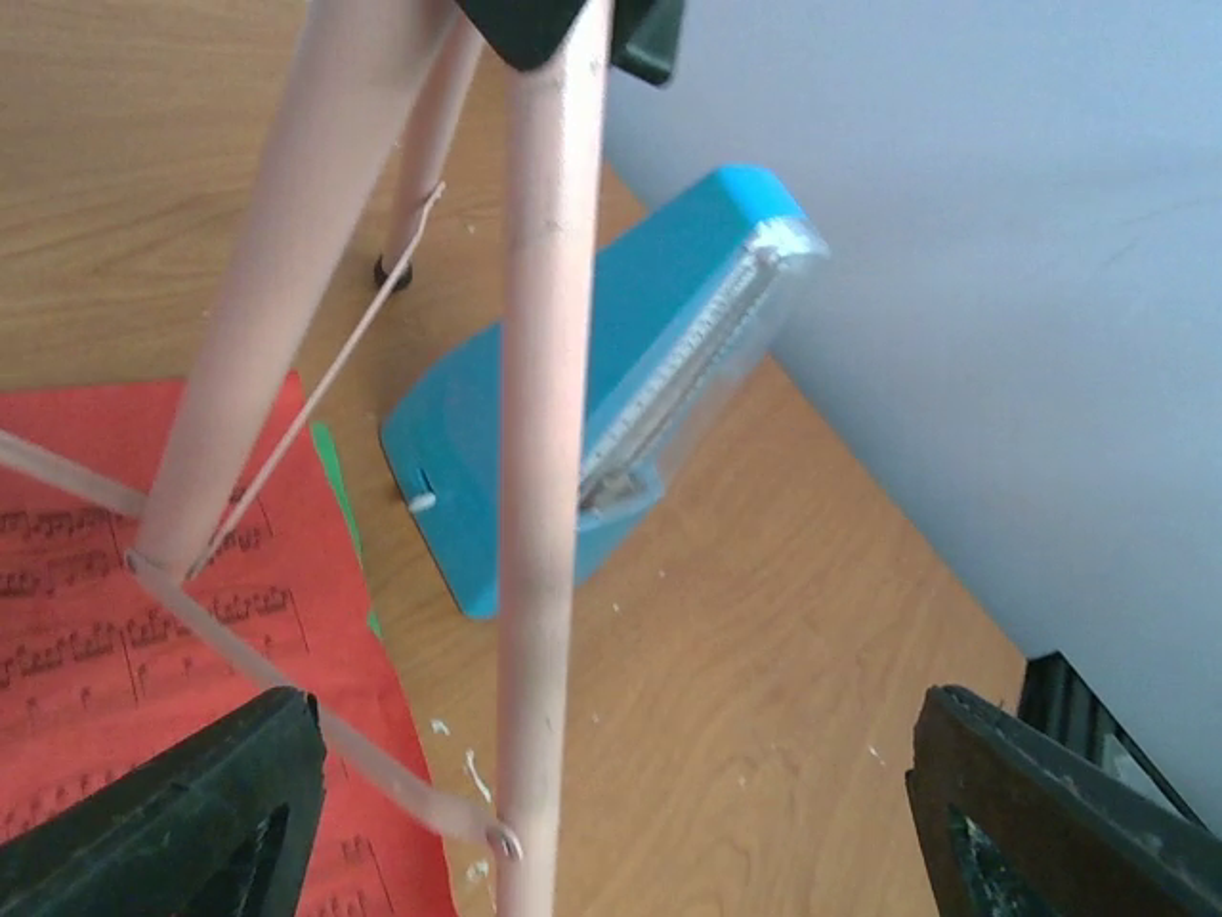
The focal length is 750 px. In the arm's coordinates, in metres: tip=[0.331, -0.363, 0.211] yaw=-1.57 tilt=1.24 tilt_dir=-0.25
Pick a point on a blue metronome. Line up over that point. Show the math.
Blue metronome: pixel (697, 287)
Where the gripper would land: below the picture
Error right in the picture ≈ 0.050 m
Error up in the picture ≈ 0.164 m
Picture right, in the arm's axes = (cos(yaw), sin(yaw)) = (cos(-1.57), sin(-1.57)) = (0.001, -1.000)
Picture up, in the arm's axes = (-sin(yaw), cos(yaw)) = (1.000, 0.001)
Move = error right × picture right + error up × picture up = 0.050 × (0.001, -1.000) + 0.164 × (1.000, 0.001) = (0.164, -0.050) m
Goal = tip + move = (0.331, -0.363) + (0.164, -0.050) = (0.495, -0.413) m
Length of the move = √(0.164² + (-0.050)²) = 0.171 m
Lined up to begin with (within 0.02 m)? 0.171 ≥ 0.02, so no
